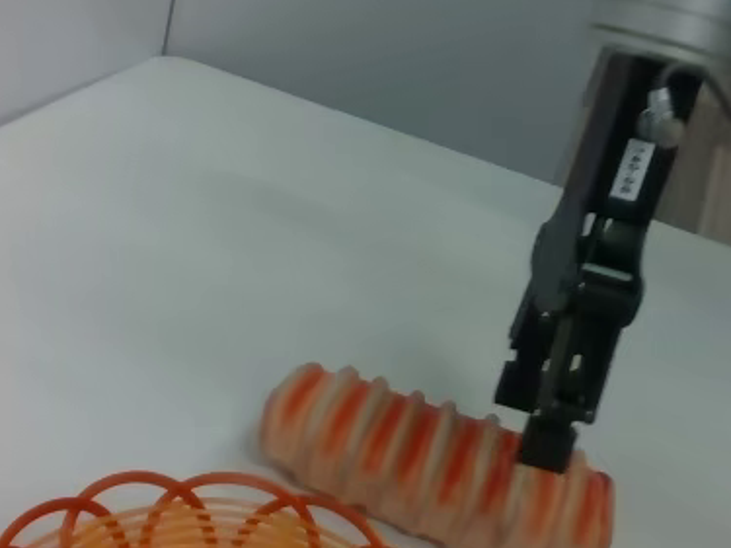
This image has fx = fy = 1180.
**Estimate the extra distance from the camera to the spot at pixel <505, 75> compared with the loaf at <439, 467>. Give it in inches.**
19 in

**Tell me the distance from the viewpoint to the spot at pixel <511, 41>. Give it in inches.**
36 in

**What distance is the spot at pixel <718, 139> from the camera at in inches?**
135 in

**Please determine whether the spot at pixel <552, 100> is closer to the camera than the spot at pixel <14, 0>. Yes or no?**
no

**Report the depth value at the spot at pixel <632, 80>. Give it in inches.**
16 in

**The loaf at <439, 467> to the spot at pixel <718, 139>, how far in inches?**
125 in

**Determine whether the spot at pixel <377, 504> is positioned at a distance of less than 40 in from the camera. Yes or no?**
yes

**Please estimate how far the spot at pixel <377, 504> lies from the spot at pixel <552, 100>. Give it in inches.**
22 in

